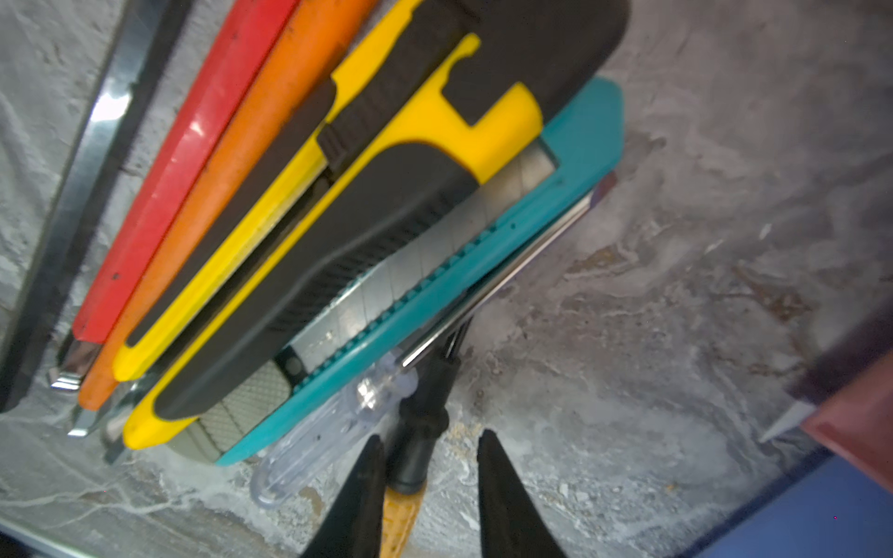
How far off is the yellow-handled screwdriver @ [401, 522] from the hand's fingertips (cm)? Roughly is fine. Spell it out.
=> two centimetres
